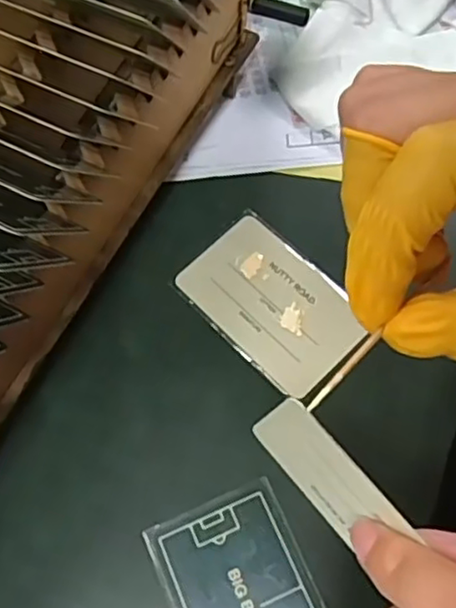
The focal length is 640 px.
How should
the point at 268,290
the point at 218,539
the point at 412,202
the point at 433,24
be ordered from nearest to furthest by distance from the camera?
1. the point at 412,202
2. the point at 218,539
3. the point at 268,290
4. the point at 433,24

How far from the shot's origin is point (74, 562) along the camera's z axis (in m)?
0.275

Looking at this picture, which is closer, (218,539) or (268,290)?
(218,539)

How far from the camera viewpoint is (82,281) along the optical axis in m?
0.296

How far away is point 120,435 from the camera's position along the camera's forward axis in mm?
294

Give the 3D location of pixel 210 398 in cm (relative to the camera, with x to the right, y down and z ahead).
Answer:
(-0.9, 4.3, 29.8)

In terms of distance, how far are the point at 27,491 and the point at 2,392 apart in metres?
0.046

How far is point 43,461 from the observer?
288 mm

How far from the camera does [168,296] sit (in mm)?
314

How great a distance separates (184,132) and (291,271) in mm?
90

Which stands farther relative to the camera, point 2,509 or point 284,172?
point 284,172

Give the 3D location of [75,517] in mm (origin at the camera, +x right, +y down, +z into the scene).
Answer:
(-68, 93, 282)

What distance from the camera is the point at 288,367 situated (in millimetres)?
299

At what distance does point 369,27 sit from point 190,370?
220mm

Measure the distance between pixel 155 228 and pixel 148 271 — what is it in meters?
0.025

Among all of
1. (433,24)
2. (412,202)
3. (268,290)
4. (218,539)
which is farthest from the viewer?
(433,24)

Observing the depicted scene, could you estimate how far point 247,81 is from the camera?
1.179 feet

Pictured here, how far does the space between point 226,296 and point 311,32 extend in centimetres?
16.1

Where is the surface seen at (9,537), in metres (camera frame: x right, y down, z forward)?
(-0.096, 0.101, 0.278)

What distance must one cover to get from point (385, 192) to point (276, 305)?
157 mm

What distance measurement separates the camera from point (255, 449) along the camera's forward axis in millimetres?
287

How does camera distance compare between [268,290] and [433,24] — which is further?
[433,24]

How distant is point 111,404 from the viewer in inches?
11.76
